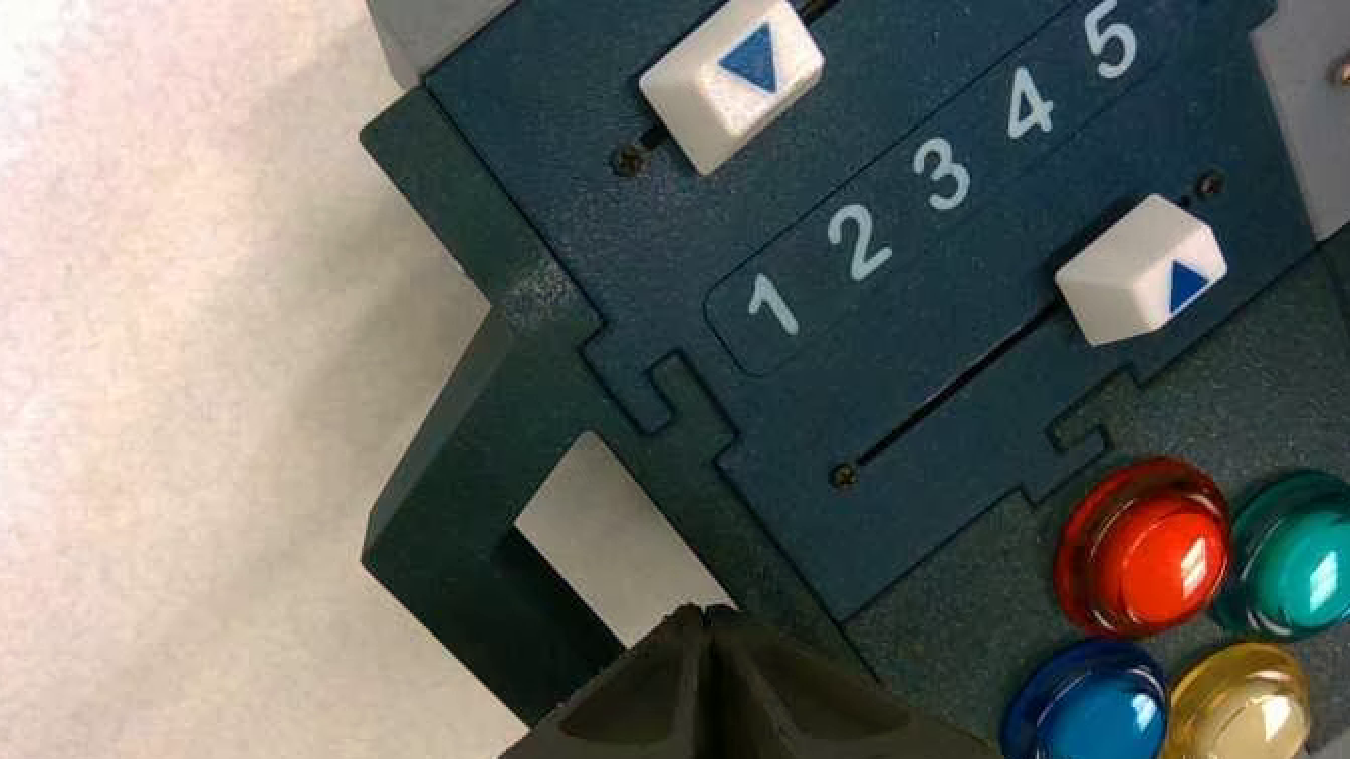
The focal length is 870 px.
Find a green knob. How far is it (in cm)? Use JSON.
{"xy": [1304, 537], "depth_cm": 15.1}
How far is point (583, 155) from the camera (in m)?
0.111
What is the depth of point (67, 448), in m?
0.190
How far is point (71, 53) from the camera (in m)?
0.168
